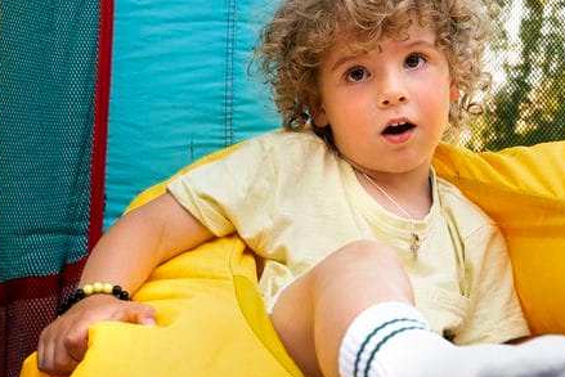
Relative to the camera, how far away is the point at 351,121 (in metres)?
1.42

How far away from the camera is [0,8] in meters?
1.72

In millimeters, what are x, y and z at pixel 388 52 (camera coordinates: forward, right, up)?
(1418, 117, 151)

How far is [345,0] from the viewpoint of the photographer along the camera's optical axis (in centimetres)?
144

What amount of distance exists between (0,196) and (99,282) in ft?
1.23

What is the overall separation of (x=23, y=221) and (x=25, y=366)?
389 mm

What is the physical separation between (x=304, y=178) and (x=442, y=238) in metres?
0.17

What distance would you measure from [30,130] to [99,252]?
381 millimetres

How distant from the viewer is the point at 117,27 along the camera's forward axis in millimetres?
1736

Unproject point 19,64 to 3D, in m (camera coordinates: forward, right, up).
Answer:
(1.70, -0.34, 0.16)

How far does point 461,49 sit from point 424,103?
15 centimetres

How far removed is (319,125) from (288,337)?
44 cm

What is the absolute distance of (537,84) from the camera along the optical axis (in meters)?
2.04

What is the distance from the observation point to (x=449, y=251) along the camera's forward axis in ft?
4.71

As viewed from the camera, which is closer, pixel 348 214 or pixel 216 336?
pixel 216 336

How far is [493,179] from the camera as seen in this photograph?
1480mm

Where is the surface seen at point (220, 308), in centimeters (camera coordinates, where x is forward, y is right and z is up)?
(125, -6, -11)

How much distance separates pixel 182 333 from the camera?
3.89 feet

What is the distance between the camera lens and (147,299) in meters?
1.31
